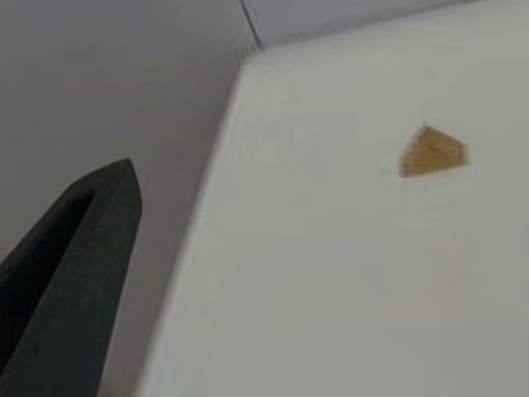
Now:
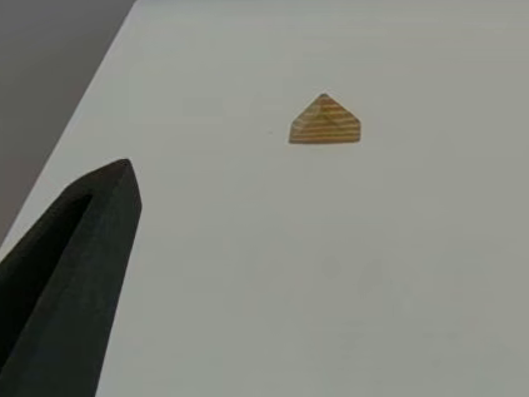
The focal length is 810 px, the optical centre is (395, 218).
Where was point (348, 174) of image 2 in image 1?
[457, 200]
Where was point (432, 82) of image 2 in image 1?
[525, 95]
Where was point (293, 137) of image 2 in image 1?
[402, 172]
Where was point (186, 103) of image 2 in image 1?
[301, 155]
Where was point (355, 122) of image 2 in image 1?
[461, 148]
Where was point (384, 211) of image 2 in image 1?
[495, 230]
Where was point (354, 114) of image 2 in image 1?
[458, 140]
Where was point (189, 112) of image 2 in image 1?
[304, 163]
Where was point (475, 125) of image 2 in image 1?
out of view
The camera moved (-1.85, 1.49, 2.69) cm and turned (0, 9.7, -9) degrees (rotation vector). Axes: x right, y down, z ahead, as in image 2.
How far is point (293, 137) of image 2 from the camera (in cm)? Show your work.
Match in image 1: (402, 172)
Lens distortion: small
Corrected for the turn = (402, 172) rotated by (0, -9.7, 9) degrees = (272, 162)
Shift in y = 162 − 137 = 25 px
Pixels from centre = 162 − 218 = -56 px
Depth = (focal length × move down − pixels from centre × move ahead) / shift = (810 × 1.49 − (-56) × 2.69) / 25 = (1206.9 − (-150.64)) / 25 = 1357.54 / 25 = 54.3 cm
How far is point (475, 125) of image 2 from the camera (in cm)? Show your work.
Match in image 1: out of view, so can't triangulate
Depth ≈ 55.5 cm
